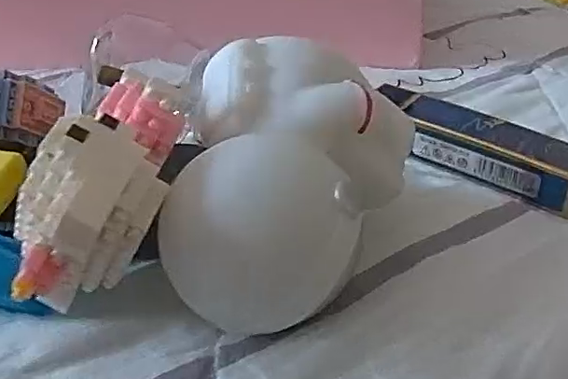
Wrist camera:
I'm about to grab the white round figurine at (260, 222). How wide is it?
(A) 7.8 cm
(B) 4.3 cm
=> (B)
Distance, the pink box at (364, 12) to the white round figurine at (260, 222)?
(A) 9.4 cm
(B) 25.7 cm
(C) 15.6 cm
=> (C)
